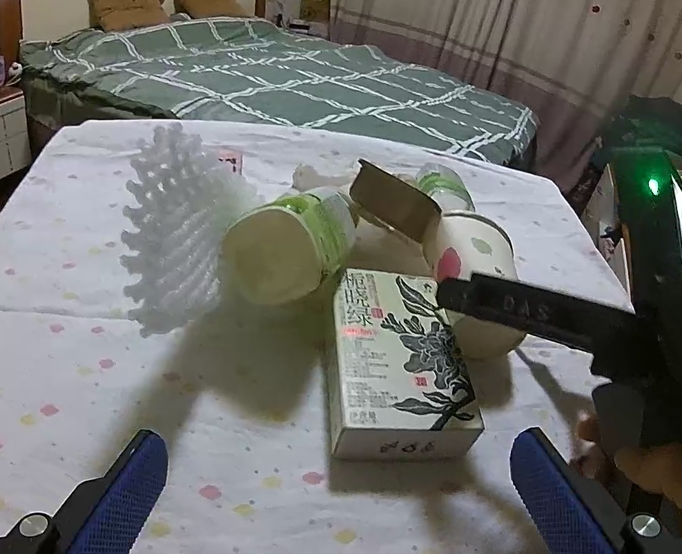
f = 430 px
From the camera's point of view, which is nearer: point (105,192) or point (1,115)? Reply in plain English.
Weighing point (105,192) against point (1,115) for camera distance, the nearer is point (105,192).

Can you tell how far point (181,224) is from the camera? Roughly is fine. Reply in plain English.
Point (181,224) appears at a camera distance of 17 cm.

Quick sanity check: point (607,183) more than 80 cm out from the camera?
Yes.

Less than 600 cm between the lens and point (416,18)?
Yes.

Estimate how far from the lens point (669,228) is. Roughly is fine. Reply in plain English.
From where the picture was taken, point (669,228) is about 13 cm away.

Looking at this photo, what's the depth of point (358,48)? Roughly is fine. Reply in plain English.
The estimated depth of point (358,48) from the camera is 216 cm.

